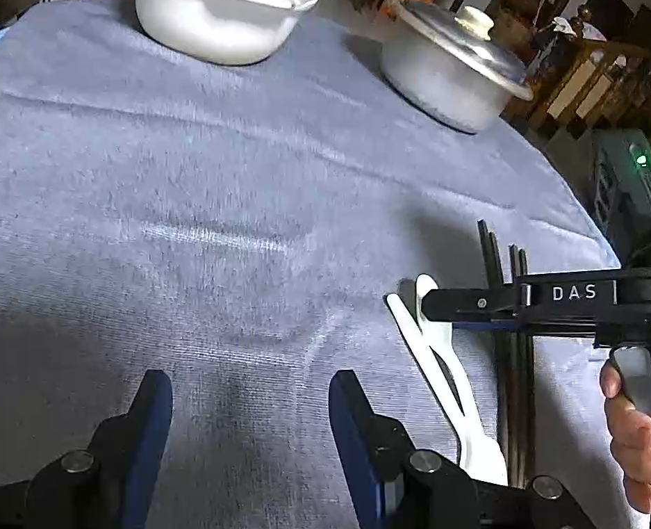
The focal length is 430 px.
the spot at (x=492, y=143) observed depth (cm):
55.6
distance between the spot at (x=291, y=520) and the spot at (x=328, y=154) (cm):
26.3
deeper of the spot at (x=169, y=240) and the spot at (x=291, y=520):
spot at (x=169, y=240)
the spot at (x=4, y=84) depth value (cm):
22.2
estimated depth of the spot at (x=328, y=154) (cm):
33.3
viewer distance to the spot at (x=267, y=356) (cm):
19.8
